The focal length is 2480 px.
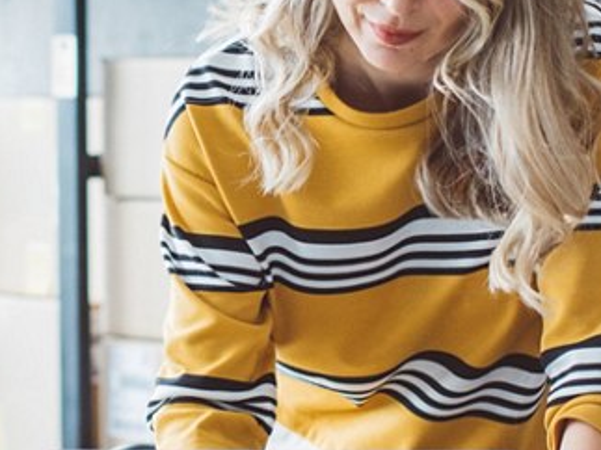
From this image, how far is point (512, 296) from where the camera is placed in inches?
72.2

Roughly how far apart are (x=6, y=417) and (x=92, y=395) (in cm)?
19

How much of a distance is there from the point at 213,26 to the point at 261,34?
3.1 inches

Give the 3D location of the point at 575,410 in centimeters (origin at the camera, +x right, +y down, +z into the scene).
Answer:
(19, 13, 170)

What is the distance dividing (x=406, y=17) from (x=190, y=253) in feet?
0.83

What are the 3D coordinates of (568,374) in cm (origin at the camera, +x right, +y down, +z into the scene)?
(18, 10, 173)

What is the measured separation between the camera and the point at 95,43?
14.6 ft

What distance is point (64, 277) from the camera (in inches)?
146

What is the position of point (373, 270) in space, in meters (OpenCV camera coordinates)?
(0.05, 0.03, 1.83)

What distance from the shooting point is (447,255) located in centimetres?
182

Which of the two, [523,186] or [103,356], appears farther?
[103,356]

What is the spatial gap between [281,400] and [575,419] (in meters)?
0.33

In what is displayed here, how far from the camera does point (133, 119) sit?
3609 mm

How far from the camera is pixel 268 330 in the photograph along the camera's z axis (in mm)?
1831

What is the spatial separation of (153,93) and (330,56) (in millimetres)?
1786

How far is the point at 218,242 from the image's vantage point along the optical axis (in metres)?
1.81

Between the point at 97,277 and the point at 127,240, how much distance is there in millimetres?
172

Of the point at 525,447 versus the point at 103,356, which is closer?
the point at 525,447

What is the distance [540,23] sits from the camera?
67.3 inches

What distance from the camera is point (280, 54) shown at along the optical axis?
1.81 metres

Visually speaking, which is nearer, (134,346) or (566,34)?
(566,34)
